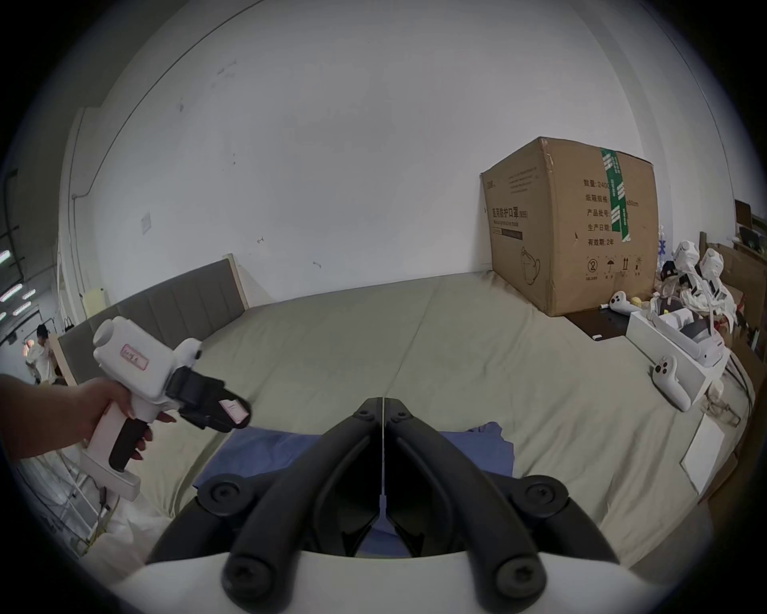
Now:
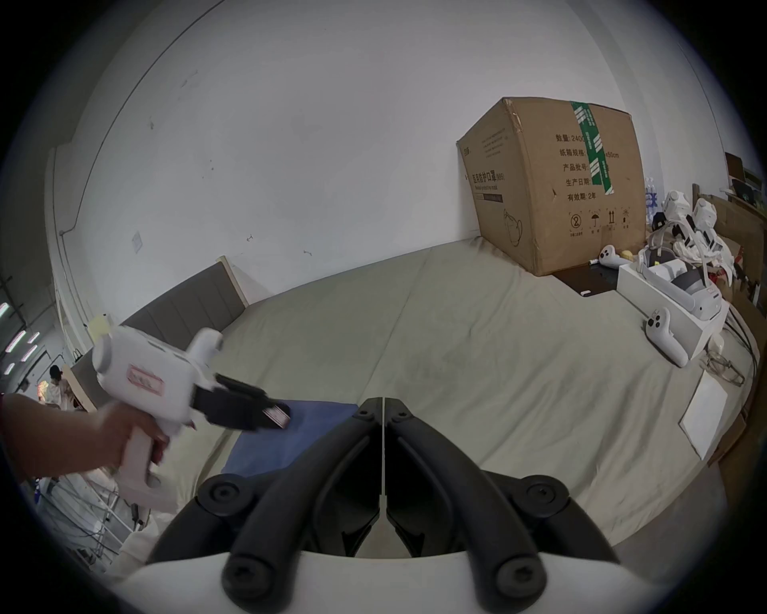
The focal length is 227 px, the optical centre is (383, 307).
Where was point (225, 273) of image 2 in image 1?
[230, 271]
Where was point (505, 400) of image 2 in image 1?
[521, 439]
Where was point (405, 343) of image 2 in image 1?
[417, 372]
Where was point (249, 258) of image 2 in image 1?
[257, 260]
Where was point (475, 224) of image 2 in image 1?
[488, 257]
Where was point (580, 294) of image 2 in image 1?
[592, 338]
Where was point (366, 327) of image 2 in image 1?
[376, 351]
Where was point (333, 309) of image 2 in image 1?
[340, 327]
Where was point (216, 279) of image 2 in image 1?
[220, 275]
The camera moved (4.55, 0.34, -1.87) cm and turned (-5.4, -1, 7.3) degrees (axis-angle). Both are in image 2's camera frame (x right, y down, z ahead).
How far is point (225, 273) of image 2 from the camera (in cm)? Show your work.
In image 1: (230, 271)
Lens distortion: too large to triangulate
Depth by eye ≈ 122.9 cm
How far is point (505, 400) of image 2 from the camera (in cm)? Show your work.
In image 1: (521, 439)
Lens distortion: too large to triangulate
Depth by eye ≈ 27.7 cm
